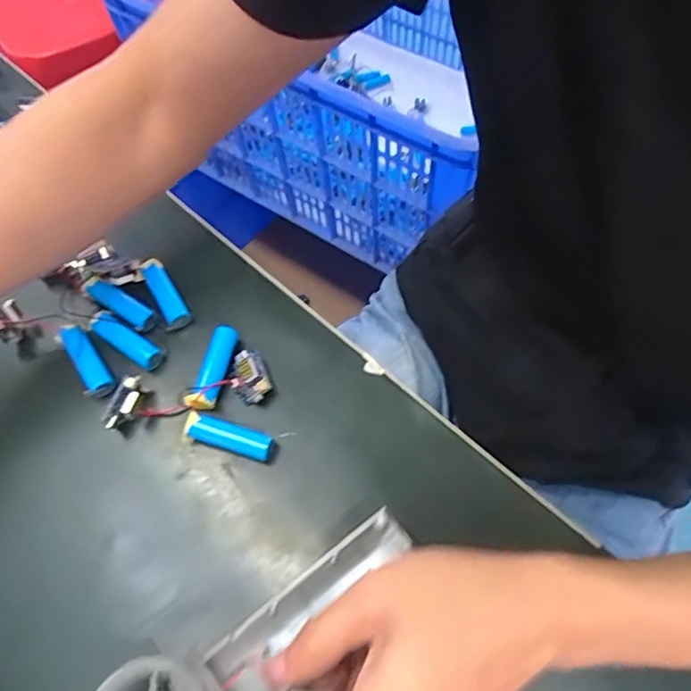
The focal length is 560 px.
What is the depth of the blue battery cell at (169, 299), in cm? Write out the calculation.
Endpoints: (148, 259), (183, 328)
Physical size ≈ 5.0 cm
Size in the image = sqrt((183 - 148)^2 + (328 - 259)^2) = 77 px
Depth = focal length * physical size / size in the image = 560 * 5.0 / 77 = 36.4 cm
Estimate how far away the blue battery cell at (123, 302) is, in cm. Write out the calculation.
Endpoints: (87, 281), (153, 326)
Physical size ≈ 5.2 cm
Size in the image = sqrt((153 - 87)^2 + (326 - 281)^2) = 80 px
Depth = focal length * physical size / size in the image = 560 * 5.2 / 80 = 36.4 cm
